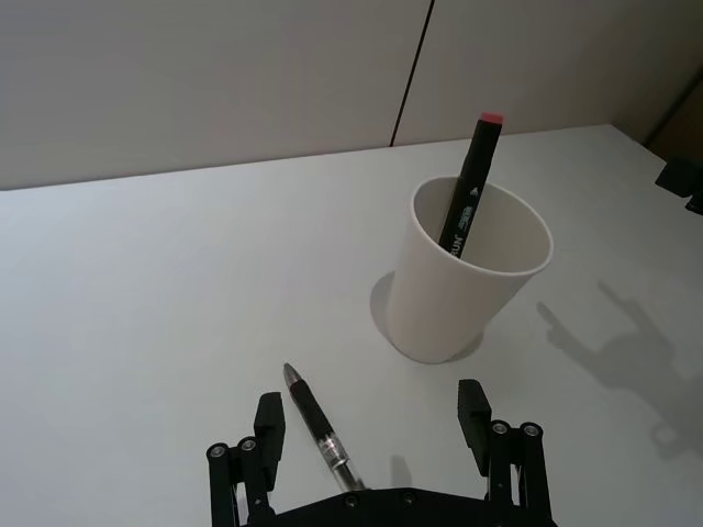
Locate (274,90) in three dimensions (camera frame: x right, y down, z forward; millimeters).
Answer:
(-72, -151, 389)

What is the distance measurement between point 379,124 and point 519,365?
0.290m

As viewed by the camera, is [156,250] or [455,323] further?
[156,250]

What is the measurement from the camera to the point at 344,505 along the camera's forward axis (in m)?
0.120

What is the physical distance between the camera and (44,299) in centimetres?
27.1

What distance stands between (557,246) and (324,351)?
0.278 m

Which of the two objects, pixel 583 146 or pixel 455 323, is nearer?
pixel 455 323

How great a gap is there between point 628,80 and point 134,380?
28.78 inches

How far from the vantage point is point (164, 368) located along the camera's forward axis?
0.260 metres

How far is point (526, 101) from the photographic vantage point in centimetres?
56.1

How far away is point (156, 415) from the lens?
241 millimetres

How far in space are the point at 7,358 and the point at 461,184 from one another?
281 millimetres

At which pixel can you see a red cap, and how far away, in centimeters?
(491, 118), 25.3 centimeters

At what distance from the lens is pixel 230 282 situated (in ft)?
1.036

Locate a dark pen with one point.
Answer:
[320, 426]

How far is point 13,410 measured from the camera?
0.738 ft

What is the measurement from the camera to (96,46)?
0.990 ft

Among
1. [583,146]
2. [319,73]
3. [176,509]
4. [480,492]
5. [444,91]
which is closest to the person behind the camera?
[176,509]

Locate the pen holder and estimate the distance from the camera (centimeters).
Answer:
(439, 309), 25.5 centimeters

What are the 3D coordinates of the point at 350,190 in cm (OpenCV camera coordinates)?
(-0.2, -6.5, 42.2)
